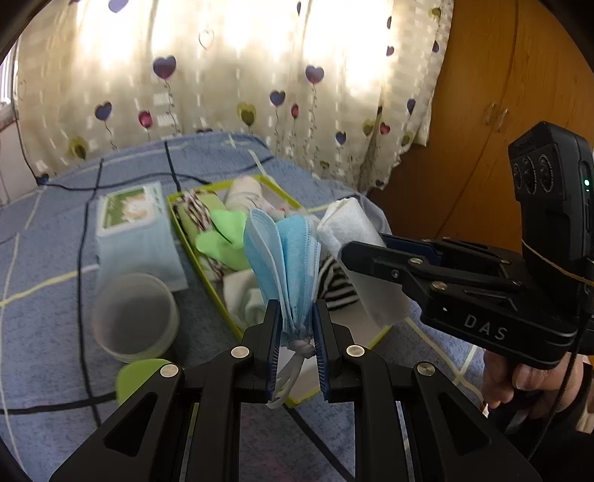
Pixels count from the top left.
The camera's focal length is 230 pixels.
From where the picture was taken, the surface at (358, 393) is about 6.3 cm away.
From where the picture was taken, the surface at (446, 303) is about 7.7 cm away.
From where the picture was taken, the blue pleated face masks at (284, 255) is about 12.6 cm away.
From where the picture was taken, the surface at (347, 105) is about 65.7 cm away.
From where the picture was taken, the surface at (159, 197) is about 22.5 cm away.
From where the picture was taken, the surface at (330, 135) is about 72.7 cm away.
